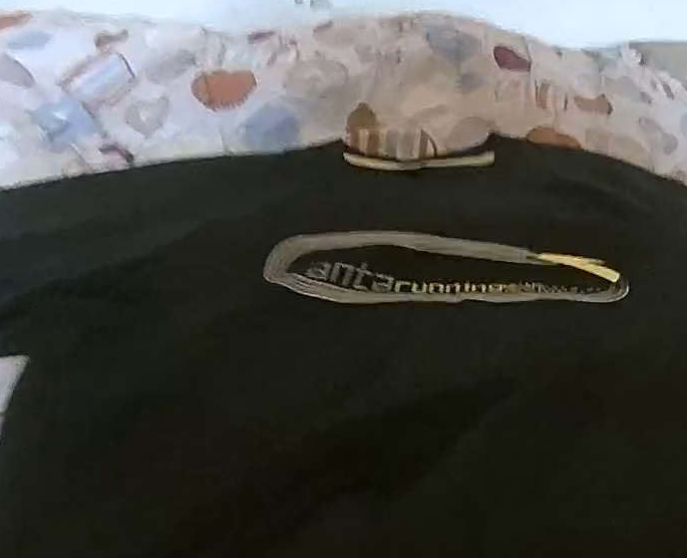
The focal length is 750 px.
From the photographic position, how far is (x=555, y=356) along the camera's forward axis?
35.9cm

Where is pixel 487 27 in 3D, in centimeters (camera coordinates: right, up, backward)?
(16.2, 29.5, -82.3)

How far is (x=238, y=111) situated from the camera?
0.65m

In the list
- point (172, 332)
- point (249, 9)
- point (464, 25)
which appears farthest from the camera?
point (249, 9)

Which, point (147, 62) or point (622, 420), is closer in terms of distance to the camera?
point (622, 420)

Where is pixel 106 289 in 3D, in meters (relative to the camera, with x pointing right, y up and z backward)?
(-0.140, -0.003, -0.432)

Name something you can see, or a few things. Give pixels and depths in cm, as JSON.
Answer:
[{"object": "black long-sleeved sweater", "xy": [415, 466], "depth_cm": 29.2}]

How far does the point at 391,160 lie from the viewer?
640 millimetres

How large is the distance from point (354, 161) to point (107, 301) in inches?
10.86

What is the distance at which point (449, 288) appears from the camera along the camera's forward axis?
1.452 ft

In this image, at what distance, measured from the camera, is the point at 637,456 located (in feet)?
0.95

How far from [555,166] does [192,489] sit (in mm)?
440

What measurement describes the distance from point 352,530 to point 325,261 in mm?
230

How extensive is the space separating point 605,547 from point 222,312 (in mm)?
242

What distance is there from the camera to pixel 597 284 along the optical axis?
455 mm

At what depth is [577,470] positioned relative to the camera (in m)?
0.28

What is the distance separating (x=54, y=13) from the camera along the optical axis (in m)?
0.78

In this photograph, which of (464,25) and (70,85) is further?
(464,25)
